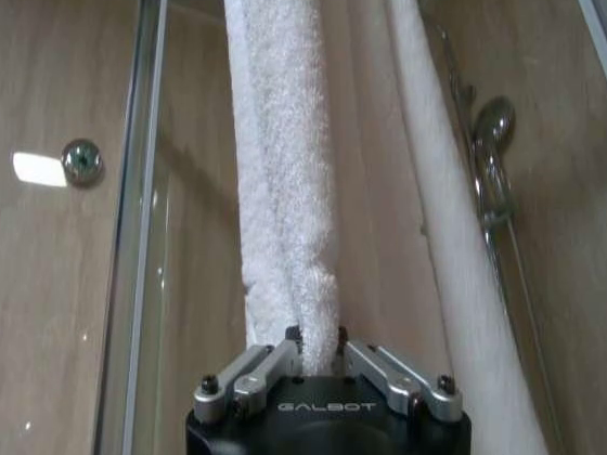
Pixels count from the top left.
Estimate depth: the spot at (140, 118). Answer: 55.5 centimeters
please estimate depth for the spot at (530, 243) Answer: 82.9 centimeters
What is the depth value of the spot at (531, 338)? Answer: 80.1 centimeters
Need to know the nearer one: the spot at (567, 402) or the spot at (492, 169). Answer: the spot at (567, 402)
